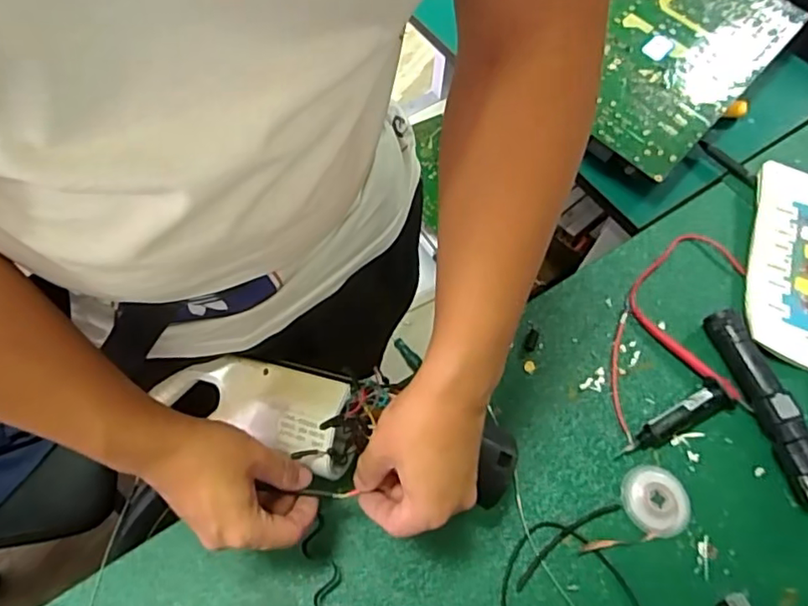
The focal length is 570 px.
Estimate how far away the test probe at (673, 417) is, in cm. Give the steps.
Endpoints: (621, 452), (728, 395)
True span ~ 10.6 cm
Apparent span = sqrt((728 - 621)**2 + (452 - 395)**2) = 121 px
Depth = focal length * true span / apparent span = 570 * 10.6 / 121 = 49.9 cm
